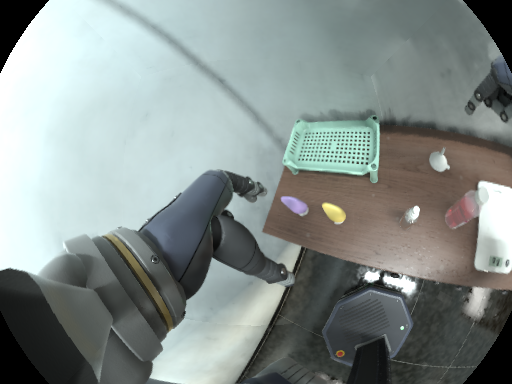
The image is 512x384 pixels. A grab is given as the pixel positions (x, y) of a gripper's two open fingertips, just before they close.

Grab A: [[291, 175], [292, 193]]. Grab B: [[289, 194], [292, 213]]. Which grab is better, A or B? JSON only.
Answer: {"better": "B", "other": "misses"}

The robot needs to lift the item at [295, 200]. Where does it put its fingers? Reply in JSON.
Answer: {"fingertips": [[291, 212], [294, 194]]}

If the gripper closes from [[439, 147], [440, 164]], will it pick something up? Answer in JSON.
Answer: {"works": true}

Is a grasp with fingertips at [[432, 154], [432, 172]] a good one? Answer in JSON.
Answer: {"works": false, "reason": "misses"}

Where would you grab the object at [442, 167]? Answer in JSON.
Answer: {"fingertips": [[434, 149], [448, 160]]}

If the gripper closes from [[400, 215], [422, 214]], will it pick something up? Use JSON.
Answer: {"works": true}

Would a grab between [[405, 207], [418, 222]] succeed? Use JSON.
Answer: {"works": true}

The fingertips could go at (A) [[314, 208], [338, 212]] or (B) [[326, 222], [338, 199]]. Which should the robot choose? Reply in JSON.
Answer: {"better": "B", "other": "finger_hits_object"}

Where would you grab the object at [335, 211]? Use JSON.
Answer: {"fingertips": [[329, 219], [336, 203]]}

